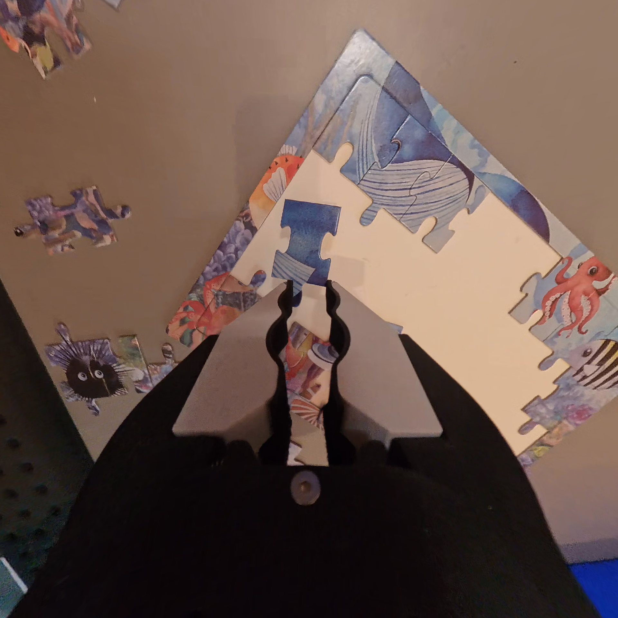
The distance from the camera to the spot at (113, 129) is 151 mm.
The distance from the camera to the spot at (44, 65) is 142 mm.
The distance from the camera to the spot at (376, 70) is 143 mm.
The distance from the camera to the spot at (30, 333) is 186 mm.
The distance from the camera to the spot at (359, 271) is 174 mm.
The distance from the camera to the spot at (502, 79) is 144 mm.
